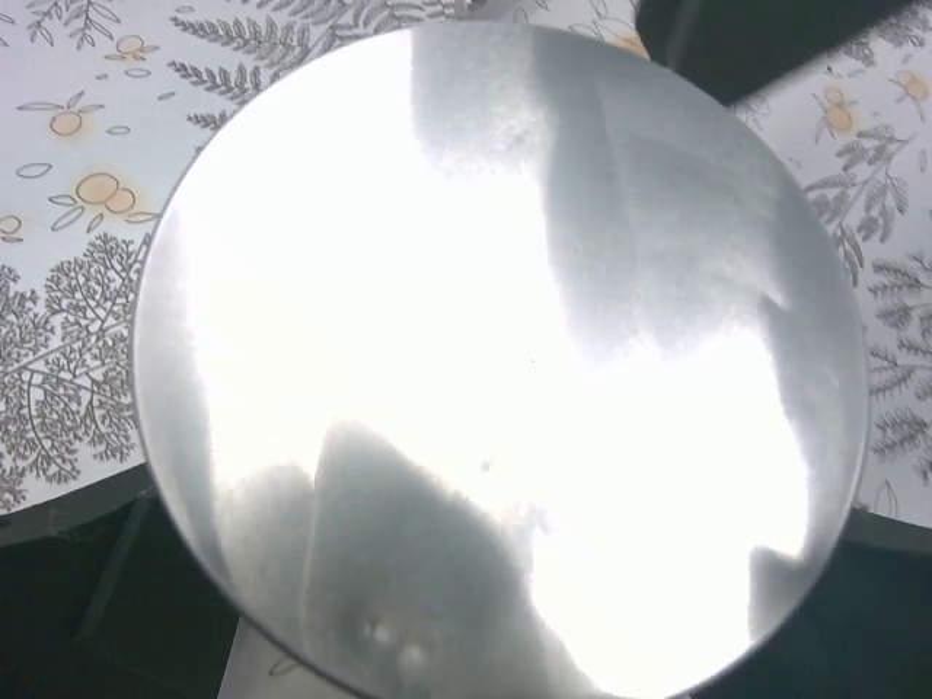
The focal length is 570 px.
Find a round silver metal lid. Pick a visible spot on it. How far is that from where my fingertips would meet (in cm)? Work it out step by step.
Where the fingertips would meet: pixel (449, 424), depth ≈ 14.9 cm
Round silver metal lid: pixel (500, 356), depth ≈ 6.1 cm
Ahead = object depth - fingertip depth = 6.1 - 14.9 = -8.8 cm
Right of the fingertips ≈ 0.6 cm
Down from the fingertips ≈ -1.8 cm
Distance = sqrt(ahead^2 + right^2 + down^2) = sqrt((-8.8)^2 + 0.6^2 + (-1.8)^2) = 9.0 cm
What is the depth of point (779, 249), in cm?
6.9
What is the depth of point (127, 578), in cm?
8.3
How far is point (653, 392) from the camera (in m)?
0.061
